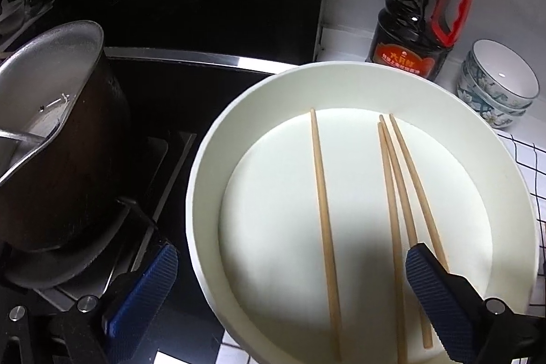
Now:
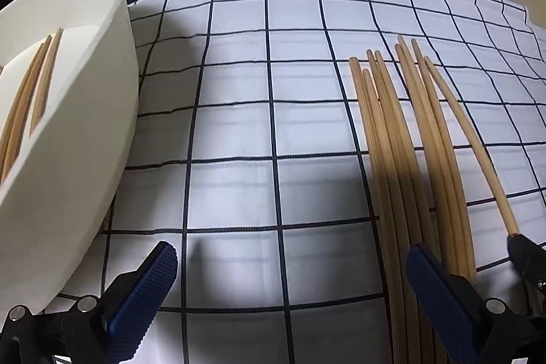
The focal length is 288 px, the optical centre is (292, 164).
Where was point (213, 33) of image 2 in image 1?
hidden
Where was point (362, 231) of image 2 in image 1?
[543, 310]
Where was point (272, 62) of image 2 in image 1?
hidden
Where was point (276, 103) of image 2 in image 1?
hidden
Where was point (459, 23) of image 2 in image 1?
out of view
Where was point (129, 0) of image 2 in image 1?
hidden
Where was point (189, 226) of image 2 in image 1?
hidden
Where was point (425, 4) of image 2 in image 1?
out of view
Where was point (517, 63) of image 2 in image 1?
out of view
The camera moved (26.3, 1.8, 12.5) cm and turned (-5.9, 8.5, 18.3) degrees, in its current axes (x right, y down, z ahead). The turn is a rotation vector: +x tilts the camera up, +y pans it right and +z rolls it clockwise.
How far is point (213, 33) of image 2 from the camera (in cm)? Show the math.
Same point in image 1: hidden, so can't triangulate
Depth by eye: about 20.8 cm
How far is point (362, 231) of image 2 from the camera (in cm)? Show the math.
Same point in image 1: (543, 310)
Lens distortion: too large to triangulate
Depth by eye: about 13.8 cm
